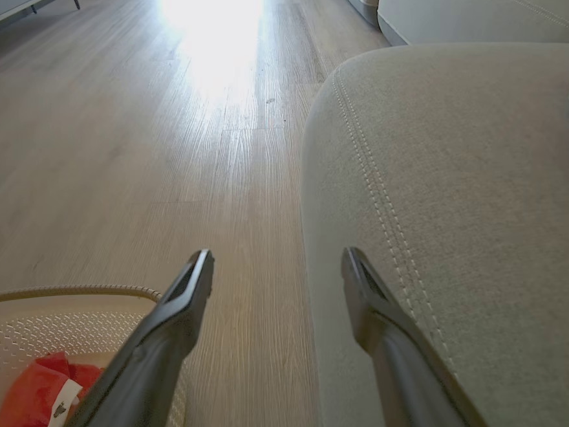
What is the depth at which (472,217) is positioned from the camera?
18.1cm

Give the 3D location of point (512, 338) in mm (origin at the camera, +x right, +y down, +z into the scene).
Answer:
(98, 54, 140)

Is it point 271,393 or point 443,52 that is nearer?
point 443,52

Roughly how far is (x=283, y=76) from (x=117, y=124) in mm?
574

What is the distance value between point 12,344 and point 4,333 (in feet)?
0.07

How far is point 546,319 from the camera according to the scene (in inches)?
5.47

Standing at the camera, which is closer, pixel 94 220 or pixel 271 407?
pixel 271 407

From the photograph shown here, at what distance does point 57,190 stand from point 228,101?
54.5cm

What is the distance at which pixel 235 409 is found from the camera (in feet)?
1.39

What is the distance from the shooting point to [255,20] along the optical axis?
5.289 ft

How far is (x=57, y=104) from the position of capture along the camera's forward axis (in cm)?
104.0

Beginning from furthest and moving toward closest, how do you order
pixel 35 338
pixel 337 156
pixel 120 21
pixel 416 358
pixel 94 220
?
pixel 120 21 → pixel 94 220 → pixel 35 338 → pixel 337 156 → pixel 416 358

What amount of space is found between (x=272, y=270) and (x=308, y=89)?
70.3 centimetres

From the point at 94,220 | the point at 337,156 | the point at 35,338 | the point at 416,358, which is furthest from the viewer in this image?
the point at 94,220

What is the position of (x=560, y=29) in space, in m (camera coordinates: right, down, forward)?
(0.451, -0.301, 0.511)

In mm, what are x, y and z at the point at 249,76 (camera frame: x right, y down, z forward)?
(-127, -495, 1141)

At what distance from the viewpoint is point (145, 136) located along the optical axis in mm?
878

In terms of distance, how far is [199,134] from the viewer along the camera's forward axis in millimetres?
881

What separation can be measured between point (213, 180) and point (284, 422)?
50.1cm

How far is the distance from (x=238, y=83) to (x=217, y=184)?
0.53 m

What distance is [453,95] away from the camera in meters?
0.27

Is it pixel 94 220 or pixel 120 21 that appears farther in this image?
pixel 120 21

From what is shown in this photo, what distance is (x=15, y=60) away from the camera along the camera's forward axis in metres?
1.36
